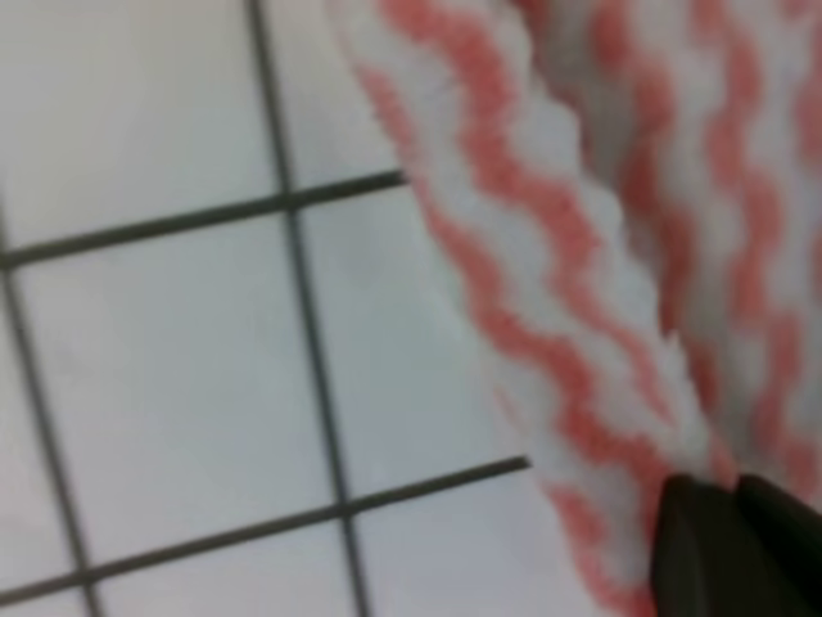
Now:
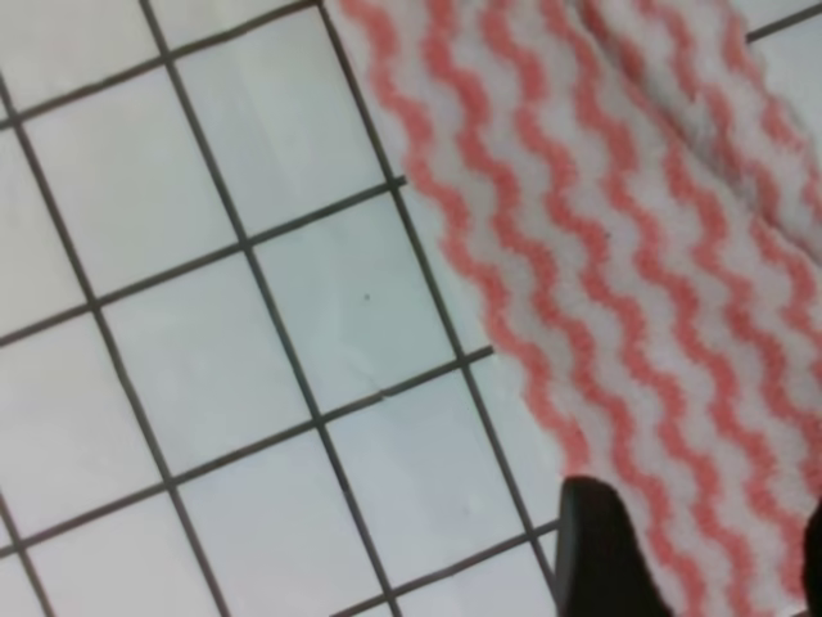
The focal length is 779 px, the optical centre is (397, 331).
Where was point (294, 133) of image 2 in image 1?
out of view
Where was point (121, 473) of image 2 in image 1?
[194, 175]
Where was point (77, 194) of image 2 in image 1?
out of view
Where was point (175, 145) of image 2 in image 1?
out of view
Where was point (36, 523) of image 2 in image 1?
[30, 233]
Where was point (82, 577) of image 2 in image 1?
[99, 340]
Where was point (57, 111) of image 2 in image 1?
out of view
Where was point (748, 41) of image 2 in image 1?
out of view
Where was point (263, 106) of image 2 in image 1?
out of view
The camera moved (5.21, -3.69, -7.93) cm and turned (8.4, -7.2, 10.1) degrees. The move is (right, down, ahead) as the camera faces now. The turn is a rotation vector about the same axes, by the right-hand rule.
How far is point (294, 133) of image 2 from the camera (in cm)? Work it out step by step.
In image 1: out of view, so can't triangulate
Depth by eye: about 19.6 cm
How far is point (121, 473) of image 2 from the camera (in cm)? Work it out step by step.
In image 1: (194, 175)
Lens distortion: small
Corrected for the turn = (194, 175) rotated by (-8.4, 7.2, -10.1) degrees = (284, 321)
Shift in x = 284 - 121 = 163 px
Pixels from centre = 284 - 397 = -113 px
Depth = (focal length * move right - pixels from centre * move ahead) / shift = (779 * 5.21 - (-113) * (-7.93)) / 163 = (4058.59 - 896.09) / 163 = 3162.5 / 163 = 19.4 cm
